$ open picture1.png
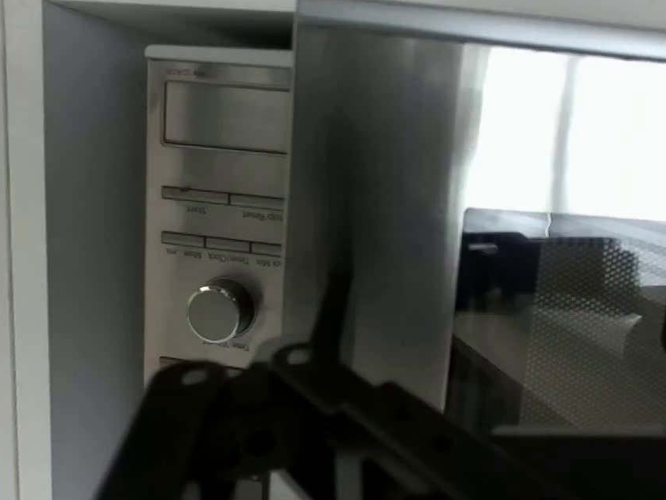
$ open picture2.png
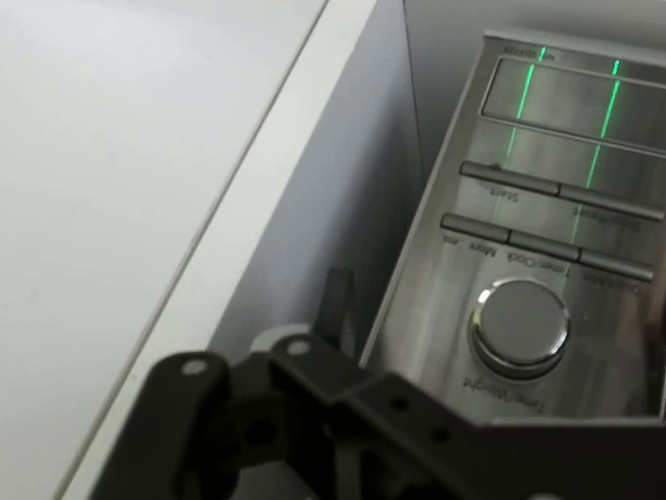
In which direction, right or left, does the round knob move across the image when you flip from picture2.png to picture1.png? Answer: left
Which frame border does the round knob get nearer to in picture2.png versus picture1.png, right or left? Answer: right
